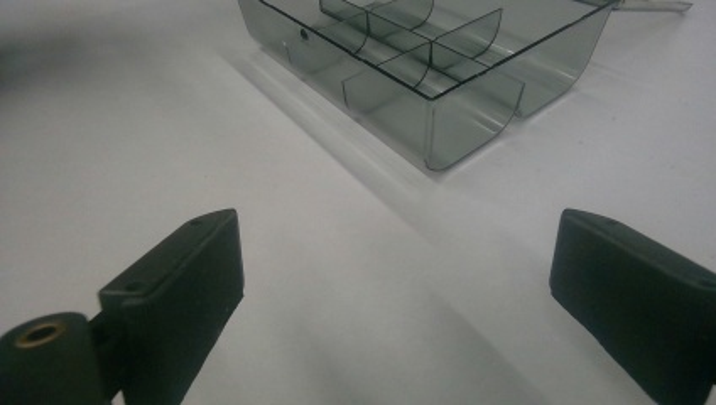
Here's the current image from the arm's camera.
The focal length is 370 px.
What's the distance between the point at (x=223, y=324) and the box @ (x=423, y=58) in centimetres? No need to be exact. around 18 cm
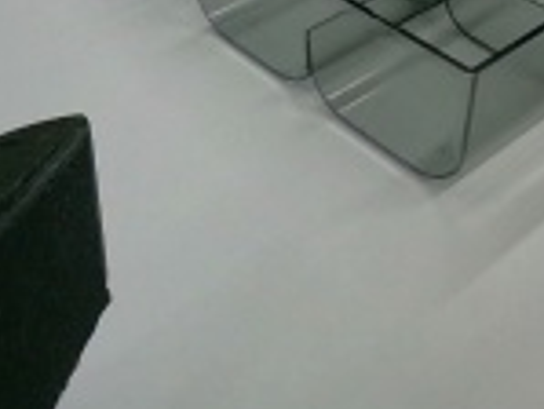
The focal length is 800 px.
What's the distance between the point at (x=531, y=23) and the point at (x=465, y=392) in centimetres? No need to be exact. around 14 cm
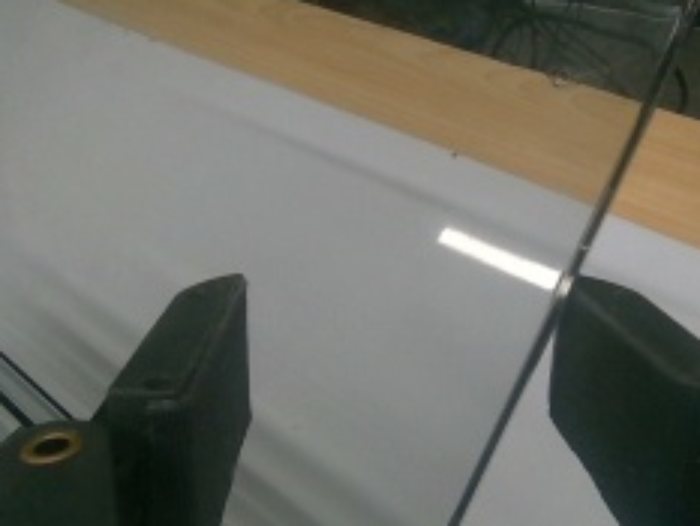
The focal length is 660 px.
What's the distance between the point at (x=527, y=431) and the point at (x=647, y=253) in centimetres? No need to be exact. around 8 cm
